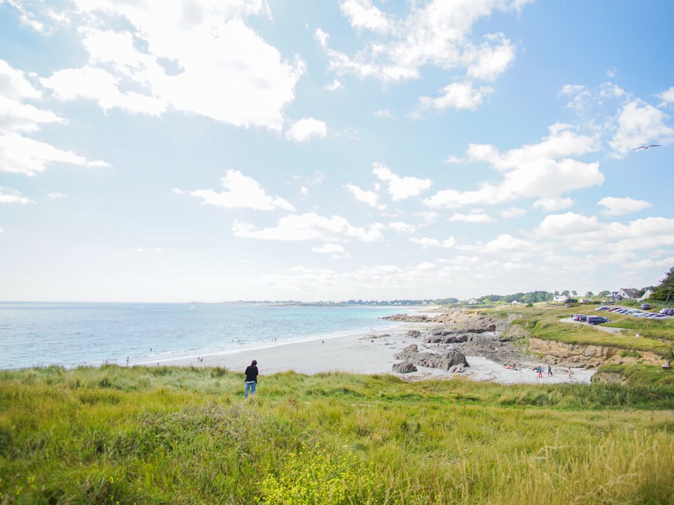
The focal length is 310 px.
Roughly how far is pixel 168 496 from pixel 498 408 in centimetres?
1387

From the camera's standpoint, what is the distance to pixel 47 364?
30.6 m

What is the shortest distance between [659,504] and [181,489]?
530 cm

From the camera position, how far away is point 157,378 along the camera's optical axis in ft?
58.6

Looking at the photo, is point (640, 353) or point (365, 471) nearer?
point (365, 471)

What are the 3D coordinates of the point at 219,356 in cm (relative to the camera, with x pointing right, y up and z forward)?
(-1435, -1281, 3897)

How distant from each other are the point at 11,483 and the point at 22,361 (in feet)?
137

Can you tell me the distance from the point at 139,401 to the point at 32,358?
3885 centimetres

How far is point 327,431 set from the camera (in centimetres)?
707

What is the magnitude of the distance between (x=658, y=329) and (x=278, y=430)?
46.5 metres

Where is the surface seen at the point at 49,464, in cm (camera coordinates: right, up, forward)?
(-384, -285, 431)

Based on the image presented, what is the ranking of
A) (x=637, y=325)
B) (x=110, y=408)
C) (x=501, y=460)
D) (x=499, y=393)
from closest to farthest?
(x=501, y=460) → (x=110, y=408) → (x=499, y=393) → (x=637, y=325)

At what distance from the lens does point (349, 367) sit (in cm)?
3354

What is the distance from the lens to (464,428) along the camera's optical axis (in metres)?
8.05

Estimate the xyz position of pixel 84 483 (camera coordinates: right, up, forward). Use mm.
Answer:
(-3072, -2831, 3914)

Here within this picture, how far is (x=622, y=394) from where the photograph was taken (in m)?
15.7

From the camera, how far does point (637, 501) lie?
299cm

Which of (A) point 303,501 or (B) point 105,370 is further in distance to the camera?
(B) point 105,370

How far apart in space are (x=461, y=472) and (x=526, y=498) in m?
1.22

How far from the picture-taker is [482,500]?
3.71 meters

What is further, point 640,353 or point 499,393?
point 640,353

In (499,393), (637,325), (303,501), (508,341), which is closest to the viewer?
(303,501)

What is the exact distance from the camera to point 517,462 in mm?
4482
